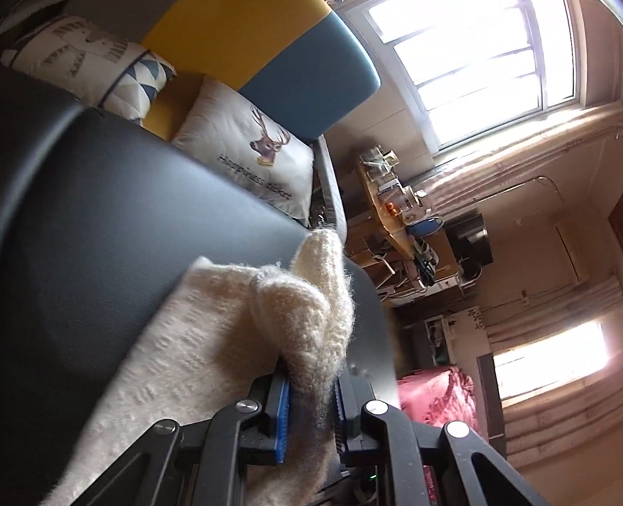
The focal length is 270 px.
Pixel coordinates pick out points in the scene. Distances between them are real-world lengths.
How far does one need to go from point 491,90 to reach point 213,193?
170.7 centimetres

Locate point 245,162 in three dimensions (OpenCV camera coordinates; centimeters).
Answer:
(-18.1, -25.4, 70.8)

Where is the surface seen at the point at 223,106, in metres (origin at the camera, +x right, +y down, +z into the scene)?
(-0.241, -0.415, 0.645)

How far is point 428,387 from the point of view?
1.316 m

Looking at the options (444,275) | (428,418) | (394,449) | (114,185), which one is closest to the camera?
(394,449)

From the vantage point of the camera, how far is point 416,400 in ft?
3.522

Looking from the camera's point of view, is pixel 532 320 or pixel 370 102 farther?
pixel 532 320

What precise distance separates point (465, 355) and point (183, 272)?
10.569ft

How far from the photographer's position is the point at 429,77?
1.126 meters

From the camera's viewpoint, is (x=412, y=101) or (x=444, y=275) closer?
(x=412, y=101)

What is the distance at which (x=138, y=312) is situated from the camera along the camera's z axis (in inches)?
9.43

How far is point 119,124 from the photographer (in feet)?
0.932

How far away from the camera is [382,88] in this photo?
1.139 m

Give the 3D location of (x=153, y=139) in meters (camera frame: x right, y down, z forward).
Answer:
(-0.236, -0.180, 0.333)

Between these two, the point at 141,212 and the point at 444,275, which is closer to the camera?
the point at 141,212

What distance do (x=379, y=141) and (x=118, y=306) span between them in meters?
1.502

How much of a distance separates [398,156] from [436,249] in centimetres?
106.2

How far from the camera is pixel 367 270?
161.7 centimetres

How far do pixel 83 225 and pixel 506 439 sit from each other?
3.857m

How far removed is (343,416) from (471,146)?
6.397ft

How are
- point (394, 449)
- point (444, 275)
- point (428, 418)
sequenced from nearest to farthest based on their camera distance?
point (394, 449) < point (428, 418) < point (444, 275)

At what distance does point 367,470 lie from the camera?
20.7cm

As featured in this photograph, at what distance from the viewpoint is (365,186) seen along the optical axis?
128.8 centimetres
